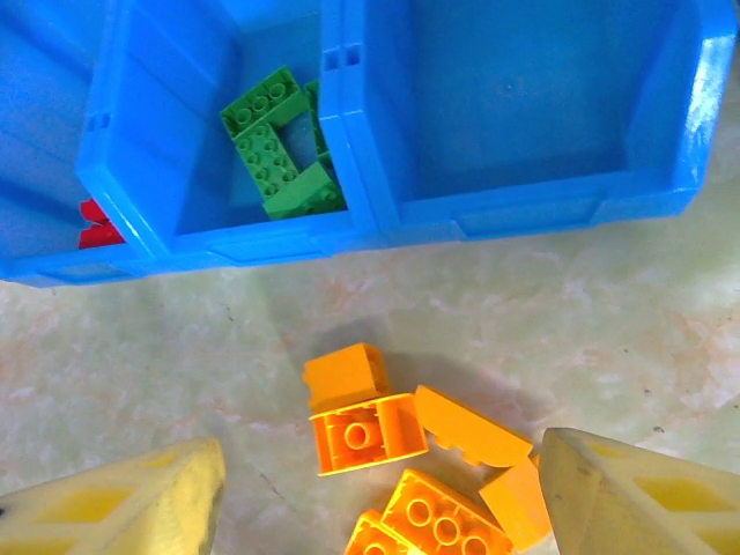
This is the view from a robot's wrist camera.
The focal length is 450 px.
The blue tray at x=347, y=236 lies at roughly twenty-six centimetres from the camera.
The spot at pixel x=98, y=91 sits twenty-seven centimetres from the camera.
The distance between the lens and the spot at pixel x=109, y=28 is twenty-eight centimetres.
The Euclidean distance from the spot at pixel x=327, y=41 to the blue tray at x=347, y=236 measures ten centimetres.
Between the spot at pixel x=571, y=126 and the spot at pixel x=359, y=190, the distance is fifteen centimetres.
